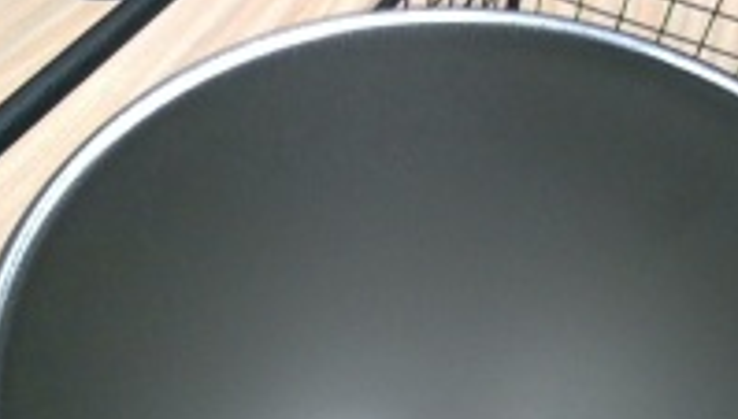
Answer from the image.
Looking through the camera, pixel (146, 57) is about 27.2 cm away.
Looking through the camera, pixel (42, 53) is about 27.4 cm away.
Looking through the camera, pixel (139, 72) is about 26.8 cm away.
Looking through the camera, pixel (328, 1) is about 29.4 cm away.
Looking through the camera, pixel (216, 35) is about 28.1 cm away.
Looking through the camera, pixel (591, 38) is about 8.3 cm away.
